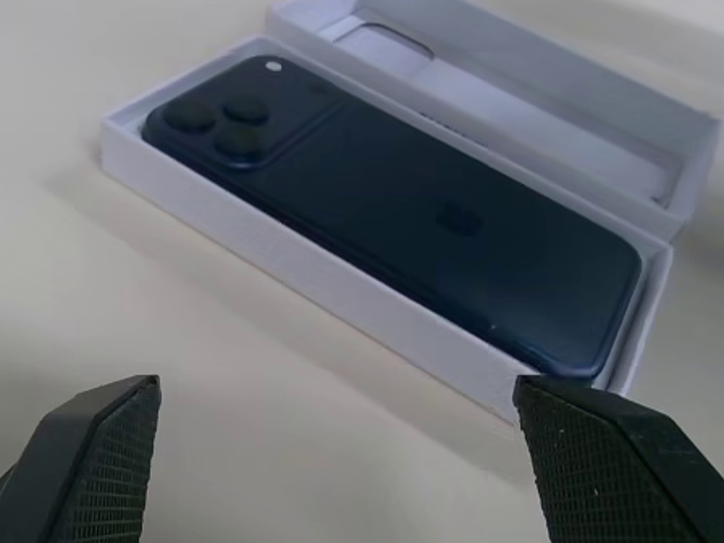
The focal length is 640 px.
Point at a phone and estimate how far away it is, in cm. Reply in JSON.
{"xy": [440, 227], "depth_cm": 20.2}
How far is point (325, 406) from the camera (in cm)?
16.9
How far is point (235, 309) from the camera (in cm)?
18.4
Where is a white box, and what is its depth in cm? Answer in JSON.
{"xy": [606, 146], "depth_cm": 28.9}
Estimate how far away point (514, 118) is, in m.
0.287
